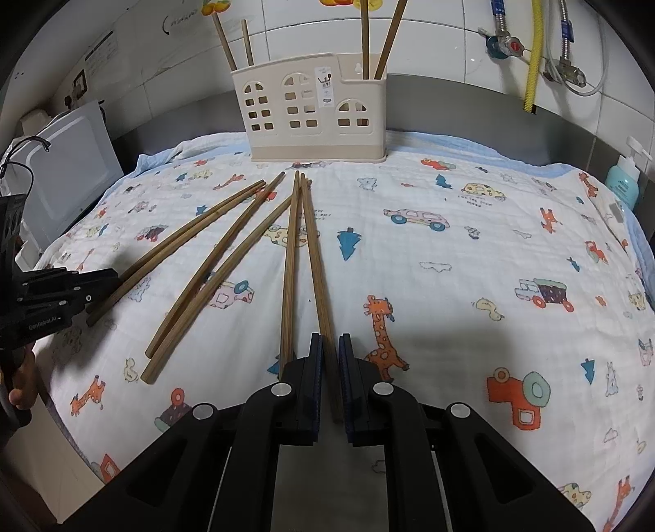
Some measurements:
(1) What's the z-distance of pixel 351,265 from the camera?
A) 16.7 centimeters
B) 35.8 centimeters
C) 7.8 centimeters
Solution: A
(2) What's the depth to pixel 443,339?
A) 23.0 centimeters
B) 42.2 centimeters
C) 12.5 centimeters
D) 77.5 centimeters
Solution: C
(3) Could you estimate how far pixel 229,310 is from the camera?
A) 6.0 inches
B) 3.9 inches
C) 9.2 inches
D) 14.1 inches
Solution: A
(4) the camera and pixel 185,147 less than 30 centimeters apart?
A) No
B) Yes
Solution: A
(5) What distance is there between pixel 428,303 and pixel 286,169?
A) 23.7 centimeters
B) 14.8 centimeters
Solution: A
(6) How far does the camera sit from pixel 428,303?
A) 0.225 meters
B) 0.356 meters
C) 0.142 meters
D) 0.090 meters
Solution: C
